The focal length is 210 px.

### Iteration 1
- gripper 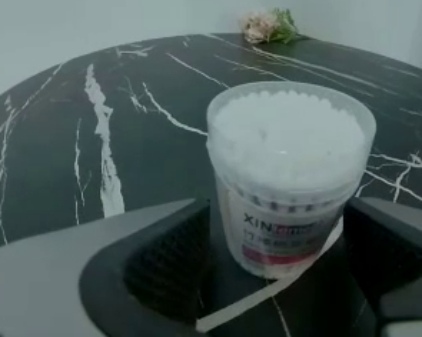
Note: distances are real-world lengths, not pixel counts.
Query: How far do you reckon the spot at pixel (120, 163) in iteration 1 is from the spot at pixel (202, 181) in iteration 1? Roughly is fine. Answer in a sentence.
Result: A straight line from the spot at pixel (120, 163) in iteration 1 to the spot at pixel (202, 181) in iteration 1 would be 3 inches long.
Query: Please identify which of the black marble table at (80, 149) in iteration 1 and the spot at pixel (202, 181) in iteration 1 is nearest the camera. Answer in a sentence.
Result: Between the spot at pixel (202, 181) in iteration 1 and the black marble table at (80, 149) in iteration 1, the nearer to the camera turns out to be the spot at pixel (202, 181) in iteration 1.

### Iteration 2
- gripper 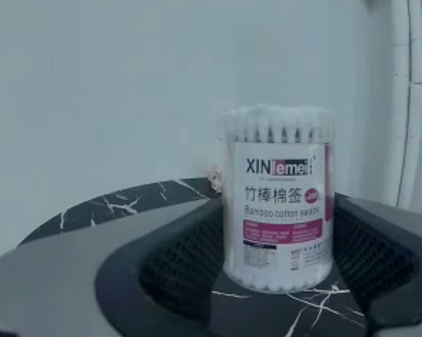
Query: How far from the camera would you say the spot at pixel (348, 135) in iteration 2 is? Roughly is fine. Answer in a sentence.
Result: Looking through the camera, the spot at pixel (348, 135) in iteration 2 is about 38 inches away.
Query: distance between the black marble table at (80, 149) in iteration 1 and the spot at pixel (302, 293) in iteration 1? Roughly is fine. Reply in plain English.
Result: Straight-line distance, the black marble table at (80, 149) in iteration 1 to the spot at pixel (302, 293) in iteration 1: 8 inches.
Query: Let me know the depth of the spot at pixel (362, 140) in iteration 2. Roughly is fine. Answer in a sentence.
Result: The depth of the spot at pixel (362, 140) in iteration 2 is 39 inches.
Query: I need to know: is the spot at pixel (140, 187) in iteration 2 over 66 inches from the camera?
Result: no
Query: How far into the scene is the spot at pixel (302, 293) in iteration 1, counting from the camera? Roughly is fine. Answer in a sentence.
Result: The spot at pixel (302, 293) in iteration 1 is at a depth of 4 inches.
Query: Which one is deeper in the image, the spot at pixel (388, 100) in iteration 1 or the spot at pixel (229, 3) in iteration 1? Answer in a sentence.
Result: Of the spot at pixel (229, 3) in iteration 1 and the spot at pixel (388, 100) in iteration 1, the camera is farther from the spot at pixel (229, 3) in iteration 1.
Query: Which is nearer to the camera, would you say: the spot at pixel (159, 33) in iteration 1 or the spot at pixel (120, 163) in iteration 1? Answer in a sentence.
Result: Of the two, the spot at pixel (159, 33) in iteration 1 and the spot at pixel (120, 163) in iteration 1, the one nearest the camera is the spot at pixel (120, 163) in iteration 1.
